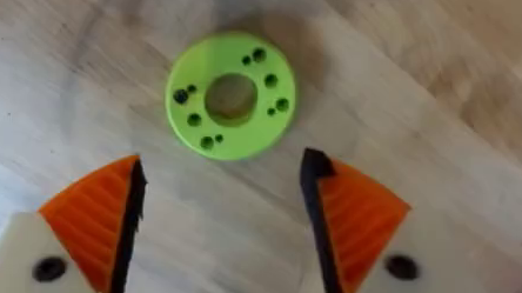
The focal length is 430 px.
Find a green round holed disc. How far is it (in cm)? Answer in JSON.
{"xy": [232, 53], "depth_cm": 27.6}
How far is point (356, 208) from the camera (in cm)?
17.1
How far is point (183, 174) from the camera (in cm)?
32.7
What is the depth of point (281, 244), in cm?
35.5
